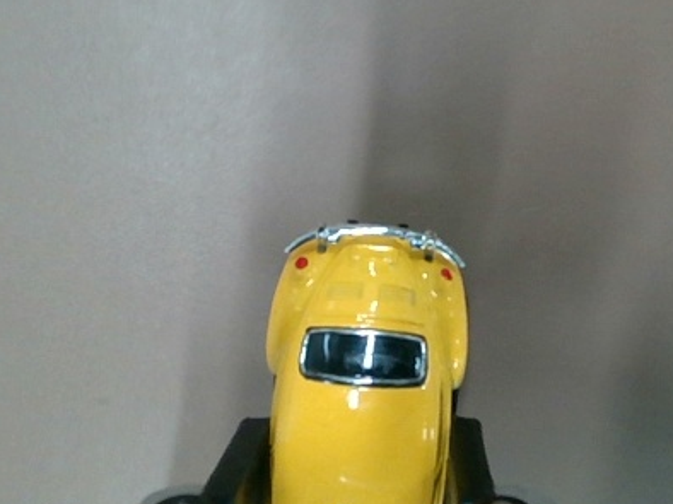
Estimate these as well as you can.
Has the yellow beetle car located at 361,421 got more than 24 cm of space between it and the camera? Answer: no
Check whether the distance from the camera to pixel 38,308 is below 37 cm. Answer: yes
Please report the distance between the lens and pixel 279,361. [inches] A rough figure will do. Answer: roughly 6 in
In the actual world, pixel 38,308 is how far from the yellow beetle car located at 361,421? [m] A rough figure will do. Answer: roughly 0.16 m
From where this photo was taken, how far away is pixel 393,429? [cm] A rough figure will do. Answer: roughly 15 cm
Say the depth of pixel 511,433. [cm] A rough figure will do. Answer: roughly 27 cm
